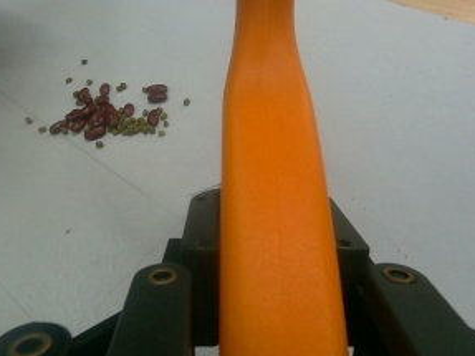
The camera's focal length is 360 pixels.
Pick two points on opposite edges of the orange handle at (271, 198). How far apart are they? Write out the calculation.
Real span ≈ 2.3 cm
Edge pixels: (222, 198), (326, 198)
Span in the image = 326 - 222 = 104 px
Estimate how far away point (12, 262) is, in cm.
20.7
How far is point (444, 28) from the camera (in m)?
0.314
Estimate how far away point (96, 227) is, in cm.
21.7
